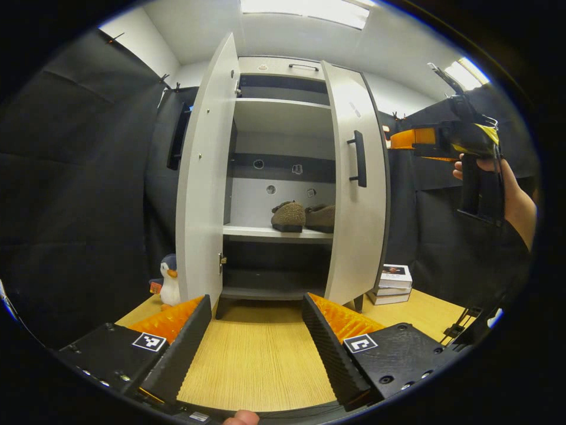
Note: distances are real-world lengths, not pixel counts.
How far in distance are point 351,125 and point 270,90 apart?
17.11 inches

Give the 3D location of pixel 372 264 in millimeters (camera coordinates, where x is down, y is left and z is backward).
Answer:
(167, -261, -479)

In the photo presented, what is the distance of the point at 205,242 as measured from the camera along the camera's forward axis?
0.31 meters

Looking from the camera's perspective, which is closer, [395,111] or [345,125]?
[345,125]

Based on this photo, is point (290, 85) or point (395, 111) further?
point (395, 111)

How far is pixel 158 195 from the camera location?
0.75 m

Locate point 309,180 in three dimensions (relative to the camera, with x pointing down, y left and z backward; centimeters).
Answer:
(-14.8, -11.0, -76.9)

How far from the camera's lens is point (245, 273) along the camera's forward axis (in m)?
0.65

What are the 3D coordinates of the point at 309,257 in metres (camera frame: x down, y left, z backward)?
(0.215, -0.116, -0.771)

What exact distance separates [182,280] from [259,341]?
1.155 ft

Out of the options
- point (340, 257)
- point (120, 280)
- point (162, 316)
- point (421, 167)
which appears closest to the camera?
point (162, 316)

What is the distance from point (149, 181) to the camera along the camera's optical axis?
28.88 inches

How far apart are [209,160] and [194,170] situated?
80 mm

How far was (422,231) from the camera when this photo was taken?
3.456 ft

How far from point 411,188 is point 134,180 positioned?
63.28 inches

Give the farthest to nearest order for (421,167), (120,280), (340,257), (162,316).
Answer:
(421,167), (120,280), (340,257), (162,316)

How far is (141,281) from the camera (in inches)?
26.09

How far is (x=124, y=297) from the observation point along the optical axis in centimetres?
54.0

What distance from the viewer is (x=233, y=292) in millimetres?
480

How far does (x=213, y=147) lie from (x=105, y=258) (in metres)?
0.70

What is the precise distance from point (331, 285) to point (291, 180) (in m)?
0.52

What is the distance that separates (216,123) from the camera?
321 millimetres

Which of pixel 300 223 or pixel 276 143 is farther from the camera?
pixel 276 143
